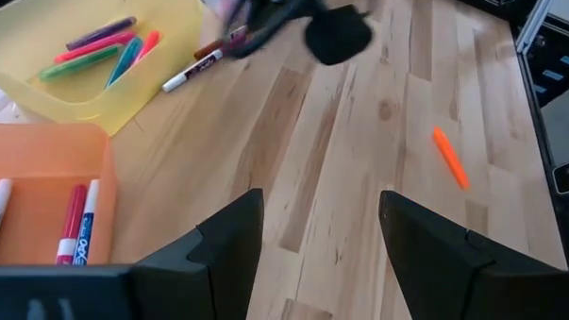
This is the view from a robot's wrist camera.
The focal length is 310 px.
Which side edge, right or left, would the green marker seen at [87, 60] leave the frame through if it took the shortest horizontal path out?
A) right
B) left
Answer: B) left
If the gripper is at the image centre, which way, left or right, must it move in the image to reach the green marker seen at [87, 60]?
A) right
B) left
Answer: B) left
